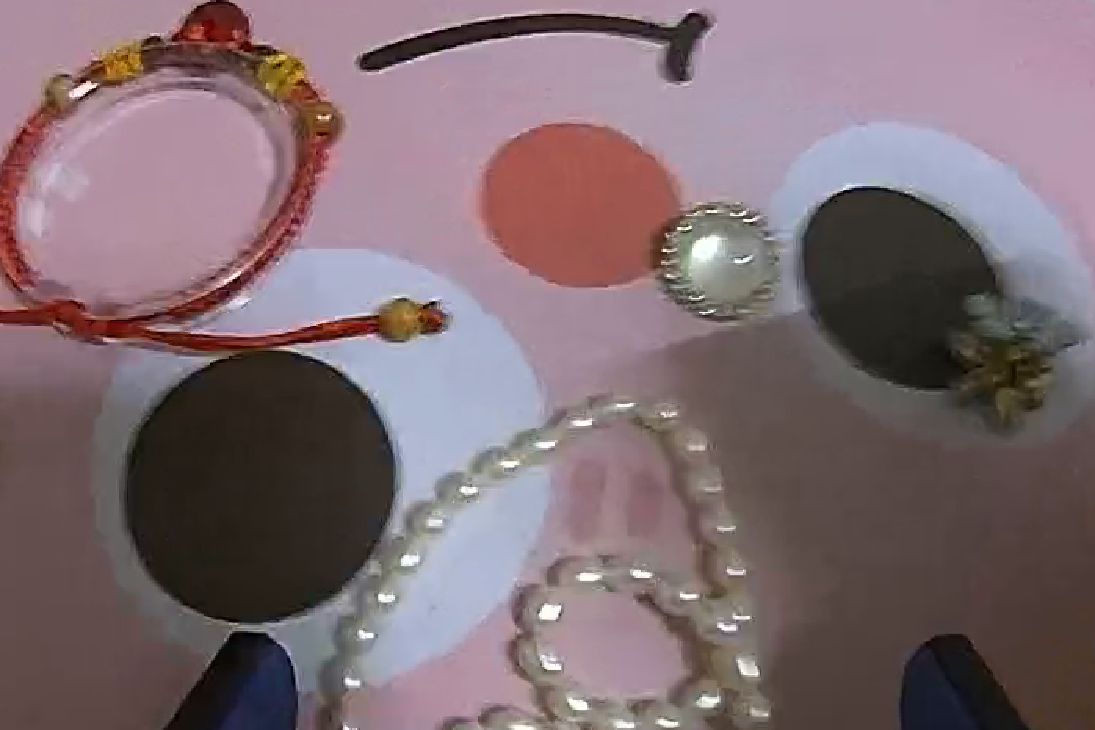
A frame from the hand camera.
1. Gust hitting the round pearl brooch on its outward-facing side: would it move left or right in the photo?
Left
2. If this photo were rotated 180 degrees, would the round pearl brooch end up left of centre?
Yes
